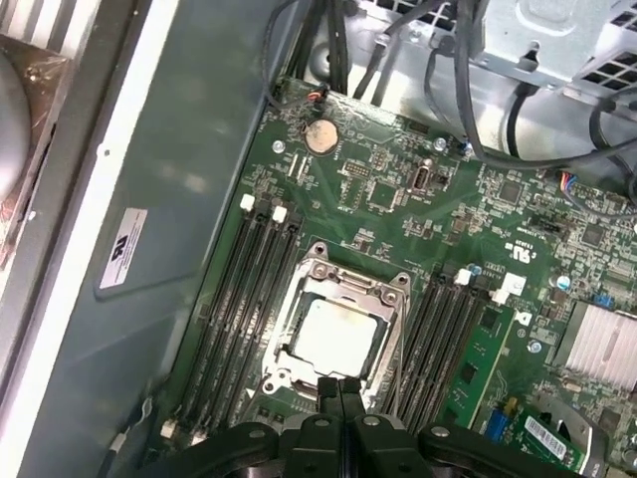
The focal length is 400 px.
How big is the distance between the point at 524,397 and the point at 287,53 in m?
0.266

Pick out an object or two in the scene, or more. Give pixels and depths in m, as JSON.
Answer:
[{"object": "cpu cover", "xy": [342, 285], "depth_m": 0.244}]

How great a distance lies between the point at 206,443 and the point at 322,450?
3.0 centimetres

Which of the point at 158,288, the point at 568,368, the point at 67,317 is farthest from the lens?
the point at 568,368

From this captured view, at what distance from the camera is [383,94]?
261 mm

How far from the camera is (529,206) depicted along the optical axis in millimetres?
246

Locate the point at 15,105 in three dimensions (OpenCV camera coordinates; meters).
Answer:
(-0.199, -0.092, 0.259)

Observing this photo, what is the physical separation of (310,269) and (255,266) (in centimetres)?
3.5

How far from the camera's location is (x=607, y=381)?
23.9 centimetres

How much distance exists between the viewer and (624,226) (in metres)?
0.245

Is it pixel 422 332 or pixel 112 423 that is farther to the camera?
pixel 422 332

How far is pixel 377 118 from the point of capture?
24.7 cm

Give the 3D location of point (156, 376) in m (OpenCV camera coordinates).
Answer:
(-0.100, 0.084, 0.246)

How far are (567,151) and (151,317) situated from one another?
272mm

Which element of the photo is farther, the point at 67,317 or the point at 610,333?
the point at 610,333

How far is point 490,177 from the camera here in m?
0.246

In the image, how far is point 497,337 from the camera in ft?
0.718

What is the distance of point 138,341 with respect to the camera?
193mm
